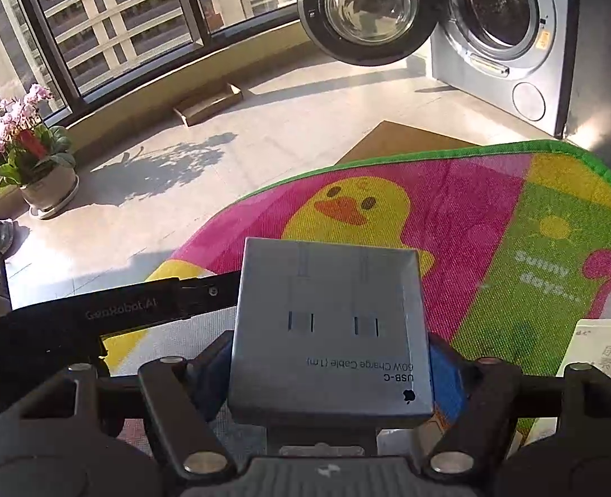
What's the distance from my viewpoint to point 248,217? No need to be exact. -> 37 cm from the camera.
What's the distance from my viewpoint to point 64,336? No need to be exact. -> 15 cm from the camera.
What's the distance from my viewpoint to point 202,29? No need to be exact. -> 176 cm from the camera.
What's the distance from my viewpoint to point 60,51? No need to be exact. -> 153 cm from the camera.
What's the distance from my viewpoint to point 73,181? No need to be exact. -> 155 cm from the camera.
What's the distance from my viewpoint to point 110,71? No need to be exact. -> 180 cm from the camera.
